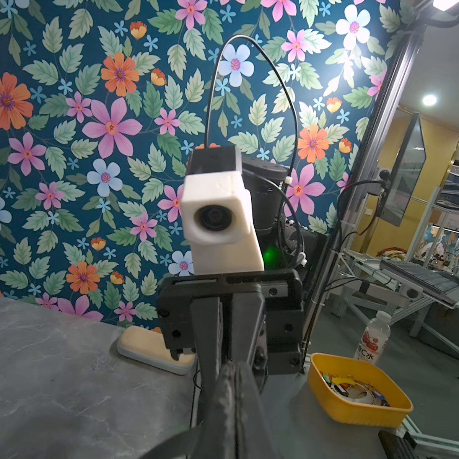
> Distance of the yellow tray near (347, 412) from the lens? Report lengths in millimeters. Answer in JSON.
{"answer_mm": 577}
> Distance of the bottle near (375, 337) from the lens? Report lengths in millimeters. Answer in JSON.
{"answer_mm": 787}
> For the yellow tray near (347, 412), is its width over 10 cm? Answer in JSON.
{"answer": true}
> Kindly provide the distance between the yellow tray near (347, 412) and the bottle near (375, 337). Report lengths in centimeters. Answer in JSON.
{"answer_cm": 28.5}
